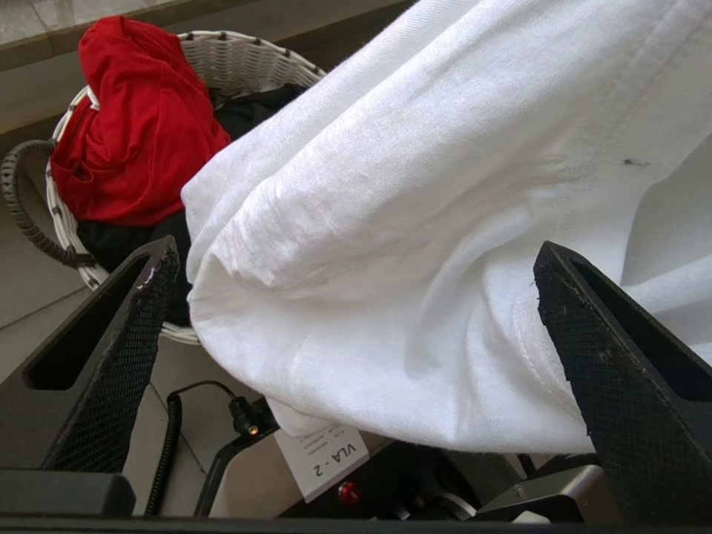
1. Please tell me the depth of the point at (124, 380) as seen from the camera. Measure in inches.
3.4 in
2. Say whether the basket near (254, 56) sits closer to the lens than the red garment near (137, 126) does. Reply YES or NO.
NO
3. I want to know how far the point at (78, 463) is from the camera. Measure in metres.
0.068 m
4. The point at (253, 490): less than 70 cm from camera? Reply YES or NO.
YES
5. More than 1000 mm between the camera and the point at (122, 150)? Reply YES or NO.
NO
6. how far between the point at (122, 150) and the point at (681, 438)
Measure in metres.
0.494 m
